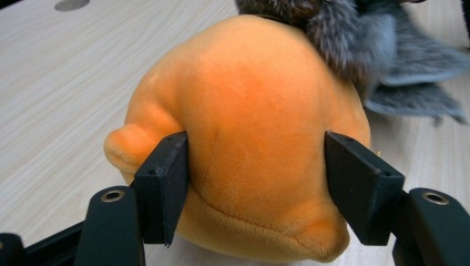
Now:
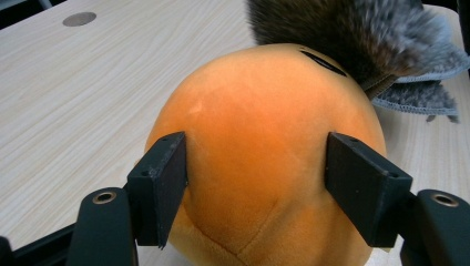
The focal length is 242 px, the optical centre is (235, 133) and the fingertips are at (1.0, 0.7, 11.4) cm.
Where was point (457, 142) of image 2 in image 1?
[462, 144]
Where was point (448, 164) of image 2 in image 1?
[451, 166]
